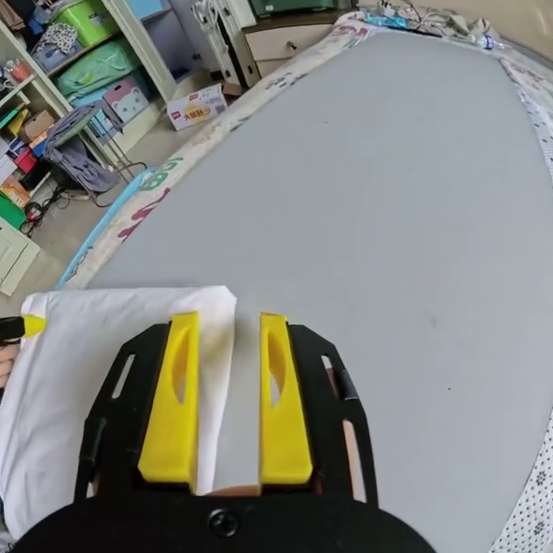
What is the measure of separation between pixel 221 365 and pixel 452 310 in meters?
0.197

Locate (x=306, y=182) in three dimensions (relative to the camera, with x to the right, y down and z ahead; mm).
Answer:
(37, -109, 305)

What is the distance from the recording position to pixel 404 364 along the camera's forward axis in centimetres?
18.4

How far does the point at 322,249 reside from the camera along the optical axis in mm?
252

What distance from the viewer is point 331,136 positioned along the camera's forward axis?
13.87 inches

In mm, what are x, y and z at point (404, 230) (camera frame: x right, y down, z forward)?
(126, -47, 251)

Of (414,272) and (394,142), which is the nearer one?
(414,272)

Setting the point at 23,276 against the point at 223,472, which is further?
the point at 23,276

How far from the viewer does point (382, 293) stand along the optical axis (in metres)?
0.219

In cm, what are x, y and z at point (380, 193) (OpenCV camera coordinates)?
(11.4, -9.1, 27.8)

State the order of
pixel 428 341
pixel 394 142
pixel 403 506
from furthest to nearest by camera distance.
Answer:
1. pixel 394 142
2. pixel 428 341
3. pixel 403 506

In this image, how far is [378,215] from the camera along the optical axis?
0.865 ft

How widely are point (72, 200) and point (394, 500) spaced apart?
7.523 ft

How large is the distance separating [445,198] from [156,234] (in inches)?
13.30

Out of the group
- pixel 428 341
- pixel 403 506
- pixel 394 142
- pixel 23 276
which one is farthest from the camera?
pixel 23 276

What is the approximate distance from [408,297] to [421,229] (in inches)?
3.08

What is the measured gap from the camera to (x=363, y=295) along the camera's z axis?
0.220m

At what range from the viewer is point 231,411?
0.172 meters

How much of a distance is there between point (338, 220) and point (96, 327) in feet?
0.895

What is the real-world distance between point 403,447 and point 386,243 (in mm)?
173

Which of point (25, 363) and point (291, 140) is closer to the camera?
point (25, 363)

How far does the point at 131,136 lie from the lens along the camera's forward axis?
1.683 m

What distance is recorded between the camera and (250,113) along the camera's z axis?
48.2 centimetres
